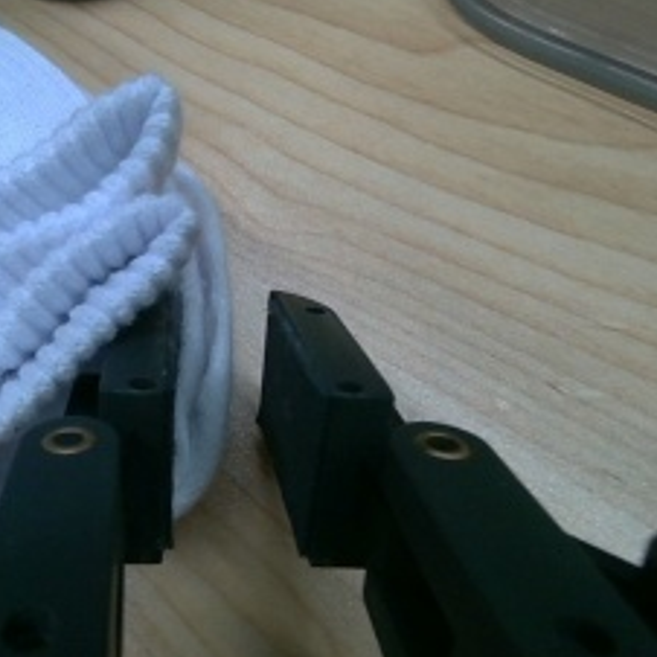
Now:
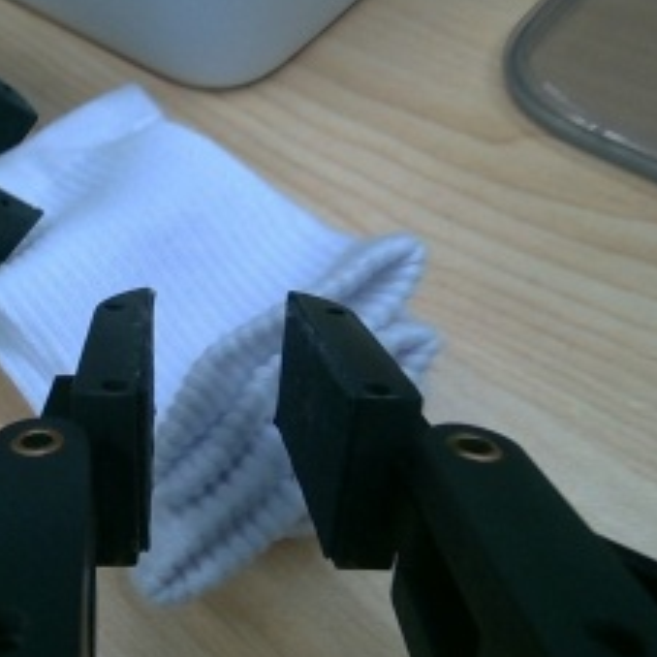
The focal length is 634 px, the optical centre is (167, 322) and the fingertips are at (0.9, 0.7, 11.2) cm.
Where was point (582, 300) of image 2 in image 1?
[522, 254]
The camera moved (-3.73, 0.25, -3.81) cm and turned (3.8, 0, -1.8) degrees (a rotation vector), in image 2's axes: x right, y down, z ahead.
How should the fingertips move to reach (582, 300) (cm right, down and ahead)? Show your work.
Match in image 1: (522, 254)
Lens distortion: small
With the camera's turn undone = (522, 254) rotated by (-3.8, 0, 1.8) degrees = (522, 307)
Disparity in x = 522 - 582 = -60 px
Pixels from centre = 522 - 167 = 355 px
Depth = (focal length * move right - pixels from centre * move ahead) / disparity = (634 * (-3.73) - 355 * (-3.81)) / (-60) = (-2364.82 - (-1352.55)) / (-60) = -1012.27 / (-60) = 16.9 cm
Right of the camera = (x - centre x) * depth / focal length = (582 - 167) * 16.9 / 634 = 11.1 cm
Down from the camera = (y - centre y) * depth / focal length = (300 - 322) * 16.9 / 634 = -0.6 cm
From the fingertips = (right, down, depth) - fingertips = (11.1, -0.6, 16.9) - (0.9, 0.7, 11.2) = (10.2, -1.3, 5.7) cm
Between the fingers? no
